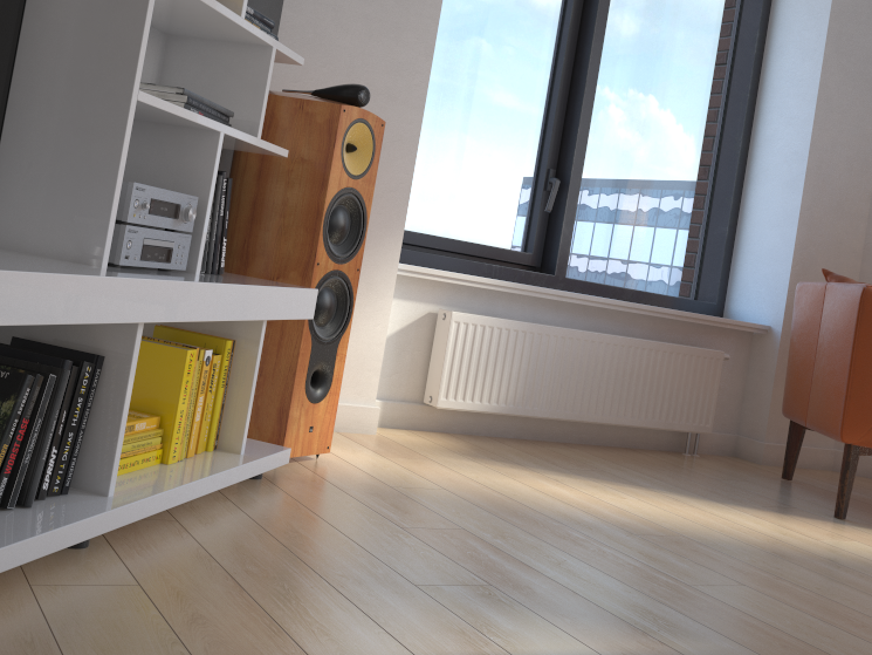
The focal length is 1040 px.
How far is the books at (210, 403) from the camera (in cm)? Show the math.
Edges: (195, 332), (195, 453)
Actual size ≈ 29.6 cm
Size in the image = 453 − 332 = 121 px
Distance from the camera = focal length × actual size / size in the image = 1040 × 29.6 / 121 = 254.4 cm
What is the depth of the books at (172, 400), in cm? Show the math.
Edges: (186, 344), (163, 463)
Actual size ≈ 27.8 cm
Size in the image = √((186 − 163)² + (463 − 344)²) = 121 px
Distance from the camera = focal length × actual size / size in the image = 1040 × 27.8 / 121 = 238.9 cm
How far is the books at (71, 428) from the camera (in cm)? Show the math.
Edges: (80, 350), (49, 495)
Actual size ≈ 28.0 cm
Size in the image = √((80 − 49)² + (495 − 350)²) = 148 px
Distance from the camera = focal length × actual size / size in the image = 1040 × 28.0 / 148 = 196.8 cm
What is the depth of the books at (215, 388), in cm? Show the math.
Edges: (196, 332), (196, 452)
Actual size ≈ 29.8 cm
Size in the image = 452 − 332 = 120 px
Distance from the camera = focal length × actual size / size in the image = 1040 × 29.8 / 120 = 258.3 cm
